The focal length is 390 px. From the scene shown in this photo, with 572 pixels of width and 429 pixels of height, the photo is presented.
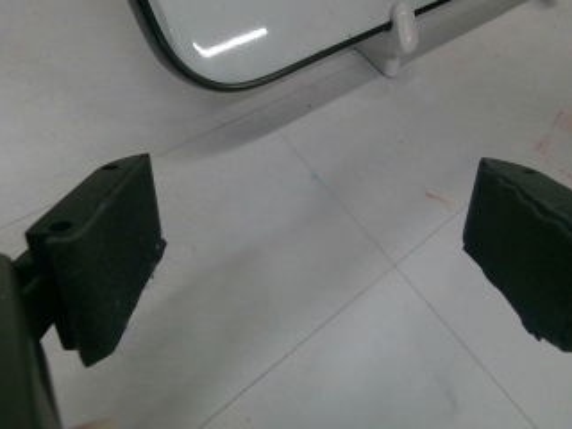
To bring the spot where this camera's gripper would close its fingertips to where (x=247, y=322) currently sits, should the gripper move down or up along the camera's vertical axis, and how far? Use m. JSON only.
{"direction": "down", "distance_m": 0.042}

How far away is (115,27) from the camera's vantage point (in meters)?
0.187

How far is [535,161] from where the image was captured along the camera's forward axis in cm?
19.8

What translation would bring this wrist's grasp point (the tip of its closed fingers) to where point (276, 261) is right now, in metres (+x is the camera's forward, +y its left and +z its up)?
(0.040, 0.009, -0.022)

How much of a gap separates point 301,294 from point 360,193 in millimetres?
53

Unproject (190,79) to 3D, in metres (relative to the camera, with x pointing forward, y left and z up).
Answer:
(0.138, 0.034, 0.048)

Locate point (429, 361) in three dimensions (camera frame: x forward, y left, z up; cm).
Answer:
(14.0, -5.2, -5.4)

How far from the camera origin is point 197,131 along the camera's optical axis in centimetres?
16.8

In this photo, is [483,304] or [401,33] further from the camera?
[401,33]

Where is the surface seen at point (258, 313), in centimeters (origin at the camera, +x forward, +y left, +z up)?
(13.7, 1.0, -3.5)

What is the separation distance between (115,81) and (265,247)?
0.101 metres

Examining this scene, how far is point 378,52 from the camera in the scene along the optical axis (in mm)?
200

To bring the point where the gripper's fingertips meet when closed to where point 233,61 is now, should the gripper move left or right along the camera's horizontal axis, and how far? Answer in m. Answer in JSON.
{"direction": "left", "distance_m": 0.025}

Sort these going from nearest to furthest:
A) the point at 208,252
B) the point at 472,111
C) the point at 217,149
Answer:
the point at 208,252
the point at 217,149
the point at 472,111

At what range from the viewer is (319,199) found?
16.4 cm

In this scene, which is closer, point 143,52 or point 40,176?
point 40,176

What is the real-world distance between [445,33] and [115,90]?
192mm

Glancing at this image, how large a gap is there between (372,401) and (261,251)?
0.213 feet

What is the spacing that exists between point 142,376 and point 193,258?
0.138ft

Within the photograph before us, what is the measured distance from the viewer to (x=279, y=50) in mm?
152

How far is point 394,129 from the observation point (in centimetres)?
19.0

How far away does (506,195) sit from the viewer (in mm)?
87

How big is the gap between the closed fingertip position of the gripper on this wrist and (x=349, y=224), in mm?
58

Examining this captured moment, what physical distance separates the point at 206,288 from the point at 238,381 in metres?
0.033

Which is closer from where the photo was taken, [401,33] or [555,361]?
[555,361]

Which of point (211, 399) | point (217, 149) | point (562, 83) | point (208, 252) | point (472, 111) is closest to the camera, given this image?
point (211, 399)

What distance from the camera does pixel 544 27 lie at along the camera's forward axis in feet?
0.849
